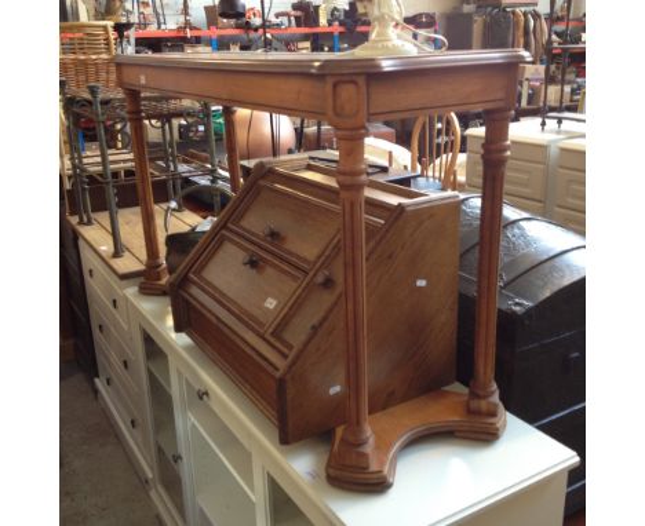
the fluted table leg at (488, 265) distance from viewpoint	195 centimetres
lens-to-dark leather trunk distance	212 centimetres
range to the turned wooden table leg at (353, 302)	177 centimetres
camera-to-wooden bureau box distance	202 centimetres
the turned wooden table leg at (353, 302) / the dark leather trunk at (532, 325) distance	53 centimetres
